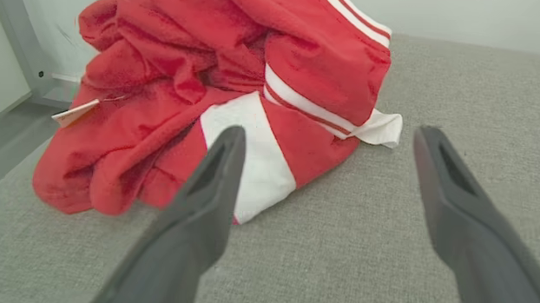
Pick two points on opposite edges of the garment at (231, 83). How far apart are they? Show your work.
True span ~ 17.4 cm
Edge pixels: (84, 74), (377, 92)
Span in pixels = sqrt((377 - 84)**2 + (92 - 74)**2) = 294 px
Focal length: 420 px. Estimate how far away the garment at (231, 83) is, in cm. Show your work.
Distance from the camera = focal length * true span / span in pixels = 420 * 17.4 / 294 = 24.9 cm
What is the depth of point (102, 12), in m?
0.256
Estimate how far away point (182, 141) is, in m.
0.239
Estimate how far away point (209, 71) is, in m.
0.267
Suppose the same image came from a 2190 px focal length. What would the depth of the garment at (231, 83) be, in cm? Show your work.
Distance from the camera = focal length * true span / span in pixels = 2190 * 17.4 / 294 = 129.6 cm
